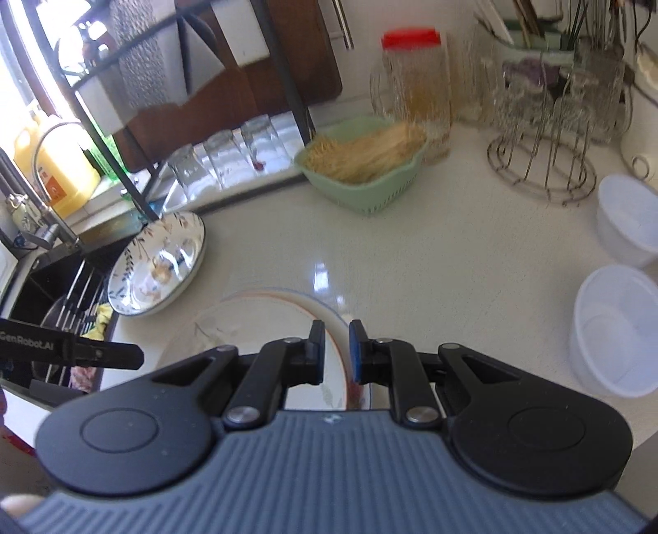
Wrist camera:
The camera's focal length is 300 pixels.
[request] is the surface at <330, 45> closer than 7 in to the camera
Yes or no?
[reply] No.
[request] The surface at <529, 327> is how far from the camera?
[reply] 21.9 cm, roughly.
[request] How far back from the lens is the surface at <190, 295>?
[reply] About 34.3 cm from the camera.
